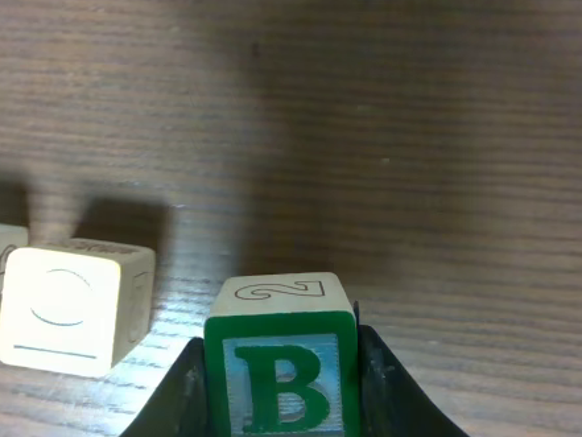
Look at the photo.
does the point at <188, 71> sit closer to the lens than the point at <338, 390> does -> nope
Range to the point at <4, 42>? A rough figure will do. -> 5 inches
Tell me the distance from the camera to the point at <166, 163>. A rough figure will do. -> 5 inches
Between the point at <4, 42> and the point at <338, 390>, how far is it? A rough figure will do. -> 6 inches
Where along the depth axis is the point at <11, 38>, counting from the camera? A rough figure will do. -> 5 inches
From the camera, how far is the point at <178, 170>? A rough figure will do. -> 5 inches
